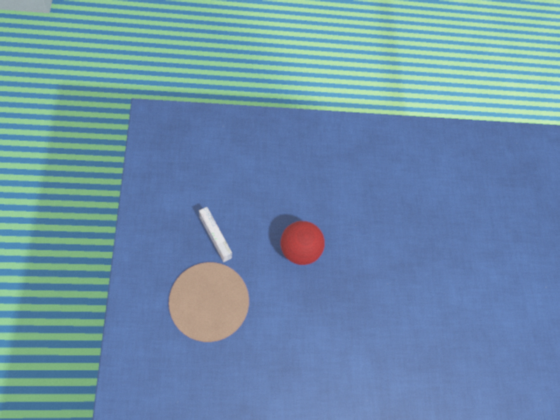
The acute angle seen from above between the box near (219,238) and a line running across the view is 61°.
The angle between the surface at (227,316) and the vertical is 90°.
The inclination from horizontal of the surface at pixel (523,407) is 0°.
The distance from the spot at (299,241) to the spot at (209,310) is 141 millimeters.
